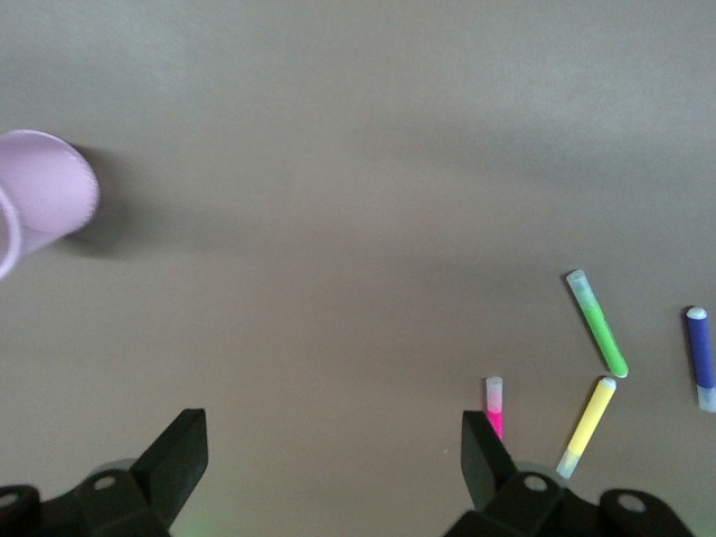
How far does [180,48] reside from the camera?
0.303m

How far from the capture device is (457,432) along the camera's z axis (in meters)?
0.460

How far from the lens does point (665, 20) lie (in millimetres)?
309

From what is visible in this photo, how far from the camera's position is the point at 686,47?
31.7cm

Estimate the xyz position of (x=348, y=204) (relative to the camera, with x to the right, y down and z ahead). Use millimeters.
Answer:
(-10, -56, 354)

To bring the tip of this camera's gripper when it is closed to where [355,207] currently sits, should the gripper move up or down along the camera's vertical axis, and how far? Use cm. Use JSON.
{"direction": "up", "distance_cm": 11.6}

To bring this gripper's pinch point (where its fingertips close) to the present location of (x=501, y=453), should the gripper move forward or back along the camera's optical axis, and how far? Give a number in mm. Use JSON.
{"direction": "back", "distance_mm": 45}

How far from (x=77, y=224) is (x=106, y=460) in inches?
10.66

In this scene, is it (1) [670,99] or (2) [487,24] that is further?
(1) [670,99]

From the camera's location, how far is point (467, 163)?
34.5cm

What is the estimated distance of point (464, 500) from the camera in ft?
1.654

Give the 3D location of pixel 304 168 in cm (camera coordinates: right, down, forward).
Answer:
(-4.4, -8.2, 34.1)

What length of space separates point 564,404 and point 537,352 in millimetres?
77

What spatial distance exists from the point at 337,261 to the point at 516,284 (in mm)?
163

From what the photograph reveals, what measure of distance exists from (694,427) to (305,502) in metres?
0.439

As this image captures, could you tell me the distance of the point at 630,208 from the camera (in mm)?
366

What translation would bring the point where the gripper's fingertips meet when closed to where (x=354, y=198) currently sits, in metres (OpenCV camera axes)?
(0.005, -0.123, 0.188)

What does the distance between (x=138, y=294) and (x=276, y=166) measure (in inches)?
6.68

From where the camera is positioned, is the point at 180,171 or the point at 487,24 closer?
the point at 487,24

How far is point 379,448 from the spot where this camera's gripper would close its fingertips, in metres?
0.326

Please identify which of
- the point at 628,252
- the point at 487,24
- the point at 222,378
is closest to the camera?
the point at 487,24

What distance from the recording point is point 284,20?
29.9cm

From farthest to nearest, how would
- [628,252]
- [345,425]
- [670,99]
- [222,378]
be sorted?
[345,425]
[222,378]
[628,252]
[670,99]

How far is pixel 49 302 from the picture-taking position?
1.237ft

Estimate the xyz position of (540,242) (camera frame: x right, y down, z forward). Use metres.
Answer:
(0.156, -0.027, 0.376)

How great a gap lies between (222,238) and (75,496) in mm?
276

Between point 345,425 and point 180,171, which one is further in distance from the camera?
point 345,425
